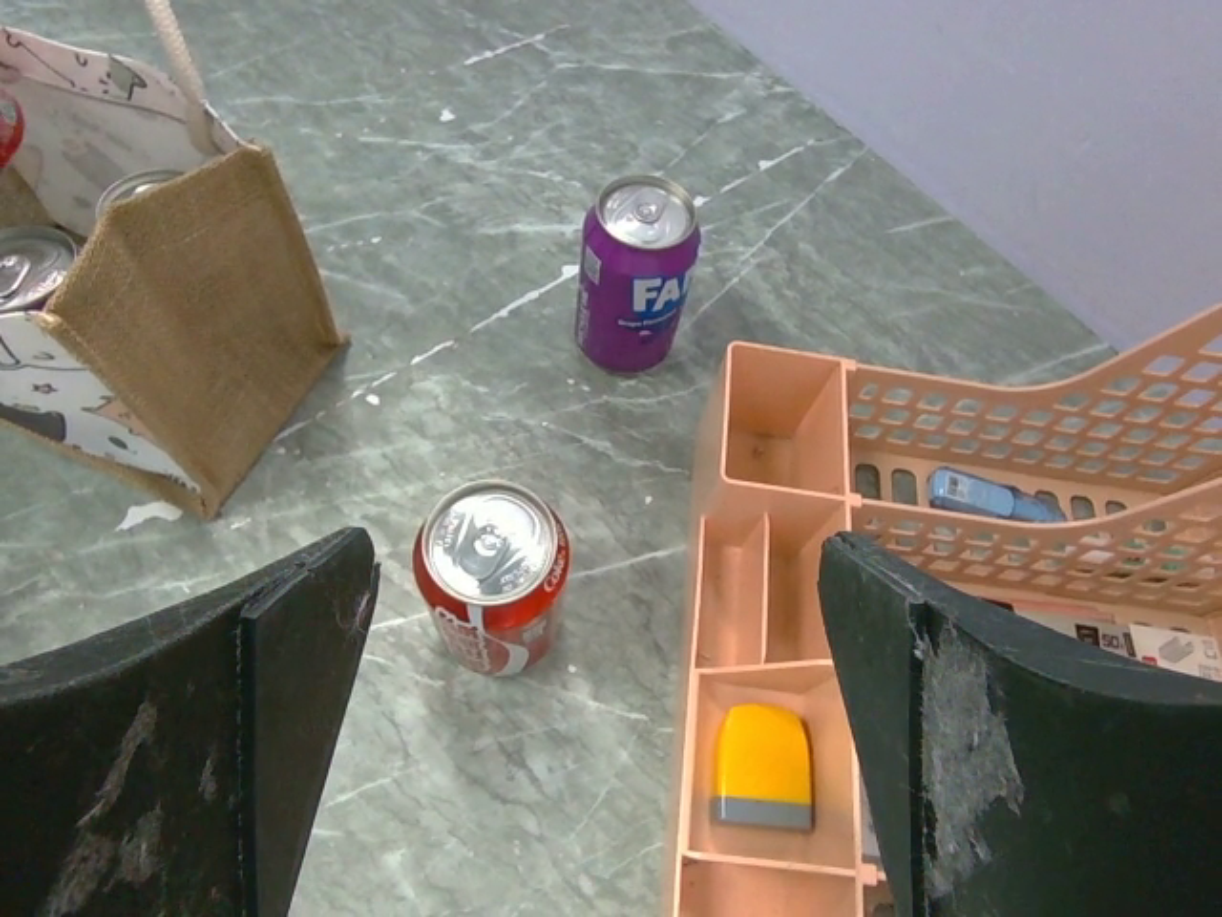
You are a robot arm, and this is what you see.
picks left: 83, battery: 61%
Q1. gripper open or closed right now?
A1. It's open.

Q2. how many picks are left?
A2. There are 83 picks left.

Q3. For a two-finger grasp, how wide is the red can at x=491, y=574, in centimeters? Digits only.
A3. 6.1

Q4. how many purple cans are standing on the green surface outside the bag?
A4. There is one purple can standing on the surface.

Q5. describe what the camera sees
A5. An open black gripper is over a green marbled surface with a Coke can, a purple Fanta can, a burlap-sided bag holding cans, and a peach plastic organizer with small items in it.

